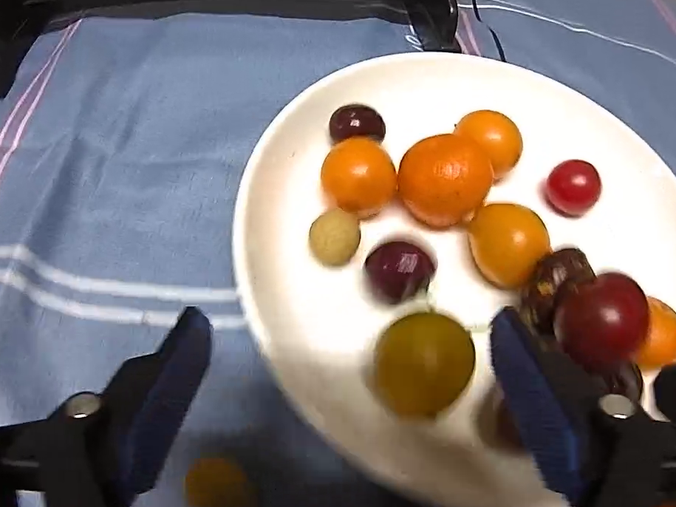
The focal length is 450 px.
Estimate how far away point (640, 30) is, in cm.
42.8
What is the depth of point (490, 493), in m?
0.125
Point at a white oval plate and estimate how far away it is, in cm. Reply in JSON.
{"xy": [315, 318], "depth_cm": 18.1}
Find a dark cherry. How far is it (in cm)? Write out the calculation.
Position in the image: (355, 118)
Edge pixels: (329, 123), (384, 123)
Span in the image = 384 - 329 = 55 px
True span: about 2.8 cm
Depth = focal length * true span / span in the image = 450 * 2.8 / 55 = 22.9 cm
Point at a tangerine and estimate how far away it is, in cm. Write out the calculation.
Position in the image: (446, 171)
Edge pixels: (410, 212), (477, 144)
Span in the image = sqrt((477 - 410)^2 + (212 - 144)^2) = 95 px
True span: about 4.4 cm
Depth = focal length * true span / span in the image = 450 * 4.4 / 95 = 20.8 cm
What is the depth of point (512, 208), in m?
0.191
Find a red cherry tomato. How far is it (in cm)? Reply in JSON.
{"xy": [573, 185], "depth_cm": 22.0}
